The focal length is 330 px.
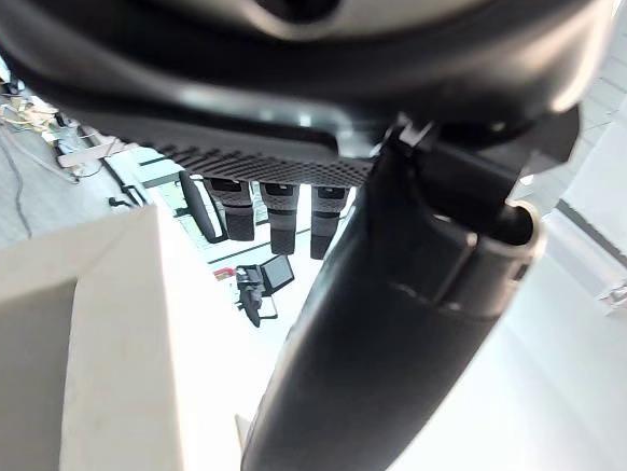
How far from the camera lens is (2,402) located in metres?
0.18

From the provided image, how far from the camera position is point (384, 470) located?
6.8cm

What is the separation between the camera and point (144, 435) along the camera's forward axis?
14.2 centimetres

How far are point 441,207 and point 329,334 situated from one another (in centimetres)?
3.0

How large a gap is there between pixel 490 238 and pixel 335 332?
0.102 ft

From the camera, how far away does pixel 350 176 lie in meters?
0.08

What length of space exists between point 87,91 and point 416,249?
0.06 m

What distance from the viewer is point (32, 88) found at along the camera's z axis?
0.192 ft

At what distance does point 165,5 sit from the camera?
44 millimetres

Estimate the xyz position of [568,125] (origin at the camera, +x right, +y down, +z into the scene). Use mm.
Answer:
(40, -17, 50)

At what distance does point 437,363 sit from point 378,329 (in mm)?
13

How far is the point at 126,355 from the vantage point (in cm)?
16.1

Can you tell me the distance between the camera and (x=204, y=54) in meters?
0.05

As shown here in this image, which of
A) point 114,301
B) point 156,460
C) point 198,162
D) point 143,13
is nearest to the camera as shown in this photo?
point 143,13

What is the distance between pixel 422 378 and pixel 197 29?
65mm

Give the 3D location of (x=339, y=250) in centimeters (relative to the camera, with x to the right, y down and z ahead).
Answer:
(0.5, 0.3, 6.0)

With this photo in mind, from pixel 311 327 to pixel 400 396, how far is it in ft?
0.07

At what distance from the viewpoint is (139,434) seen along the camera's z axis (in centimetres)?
14.2

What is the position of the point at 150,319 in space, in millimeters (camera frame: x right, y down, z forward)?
(-85, 44, 174)

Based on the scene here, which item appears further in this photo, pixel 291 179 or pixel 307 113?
pixel 291 179

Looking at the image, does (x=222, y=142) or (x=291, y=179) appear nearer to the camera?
(x=222, y=142)

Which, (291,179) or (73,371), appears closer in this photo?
(291,179)

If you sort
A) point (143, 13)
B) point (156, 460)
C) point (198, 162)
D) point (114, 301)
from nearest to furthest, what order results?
point (143, 13), point (198, 162), point (156, 460), point (114, 301)
